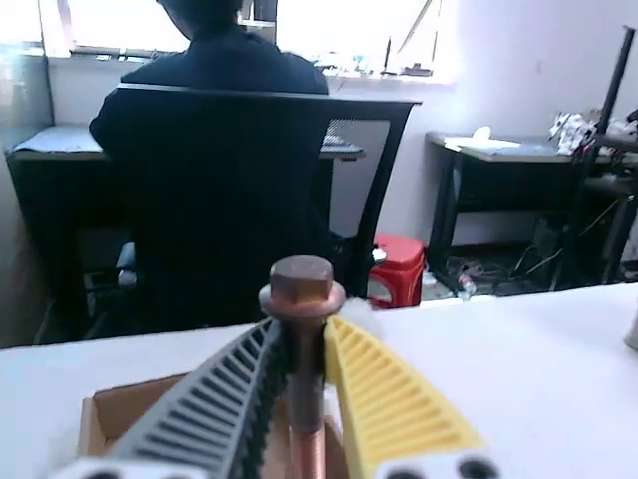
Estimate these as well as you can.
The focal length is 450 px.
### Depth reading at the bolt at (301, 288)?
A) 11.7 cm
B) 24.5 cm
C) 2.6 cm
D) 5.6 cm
A

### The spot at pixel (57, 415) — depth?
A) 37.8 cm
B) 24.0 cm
A

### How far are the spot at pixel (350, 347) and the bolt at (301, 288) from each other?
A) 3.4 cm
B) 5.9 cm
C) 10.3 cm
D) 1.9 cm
D

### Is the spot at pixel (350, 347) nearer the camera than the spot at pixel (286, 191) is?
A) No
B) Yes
B

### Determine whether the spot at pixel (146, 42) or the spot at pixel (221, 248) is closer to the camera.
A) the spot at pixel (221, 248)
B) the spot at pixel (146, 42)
A

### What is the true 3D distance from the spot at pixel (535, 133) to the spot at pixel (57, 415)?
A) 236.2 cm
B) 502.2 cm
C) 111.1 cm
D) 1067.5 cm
A

